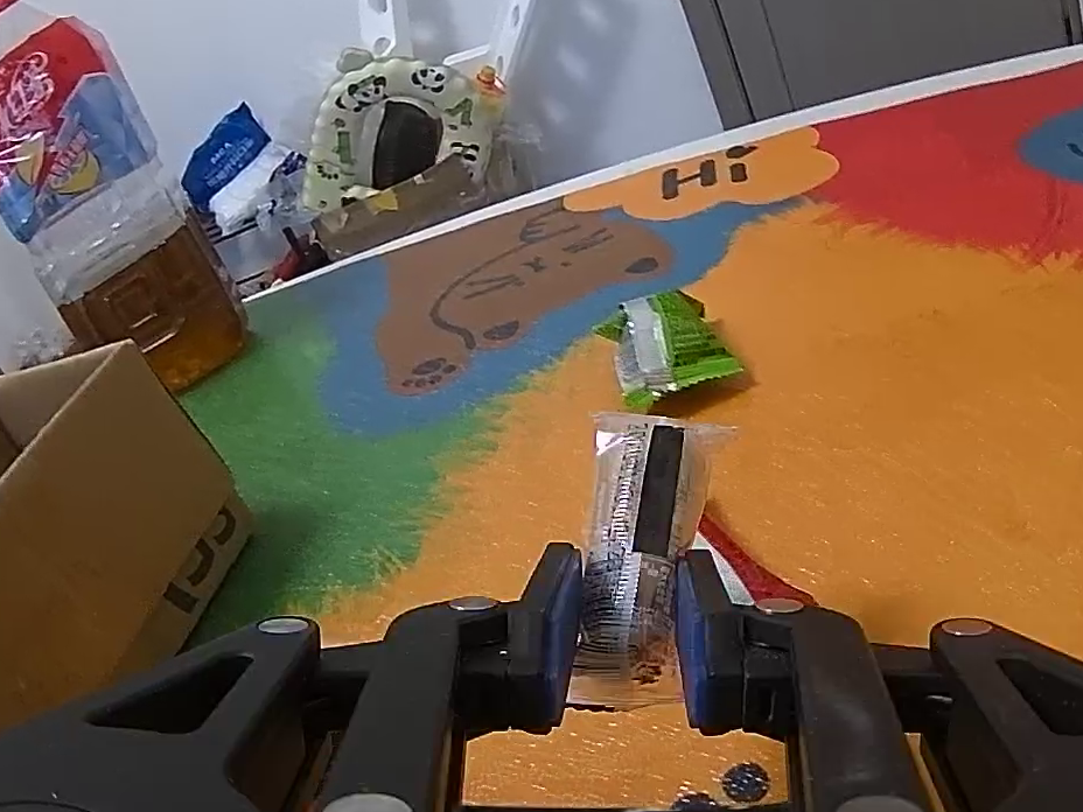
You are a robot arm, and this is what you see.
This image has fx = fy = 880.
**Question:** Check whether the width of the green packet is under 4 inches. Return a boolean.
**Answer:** true

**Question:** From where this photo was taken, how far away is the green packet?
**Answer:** ~12.2 inches

